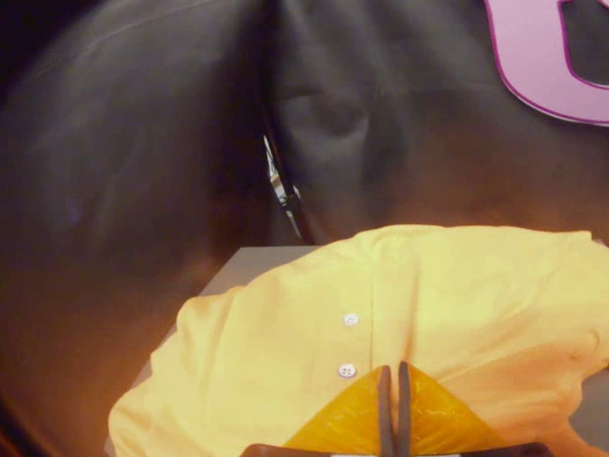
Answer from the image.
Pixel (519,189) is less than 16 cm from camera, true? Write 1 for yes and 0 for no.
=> 0
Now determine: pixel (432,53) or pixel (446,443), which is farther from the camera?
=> pixel (432,53)
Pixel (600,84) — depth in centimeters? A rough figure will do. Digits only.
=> 22
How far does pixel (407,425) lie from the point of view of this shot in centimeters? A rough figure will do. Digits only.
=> 8
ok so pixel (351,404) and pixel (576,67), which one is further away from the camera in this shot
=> pixel (576,67)
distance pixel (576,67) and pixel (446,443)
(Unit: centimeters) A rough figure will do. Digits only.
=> 53
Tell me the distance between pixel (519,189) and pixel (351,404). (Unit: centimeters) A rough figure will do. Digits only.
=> 48
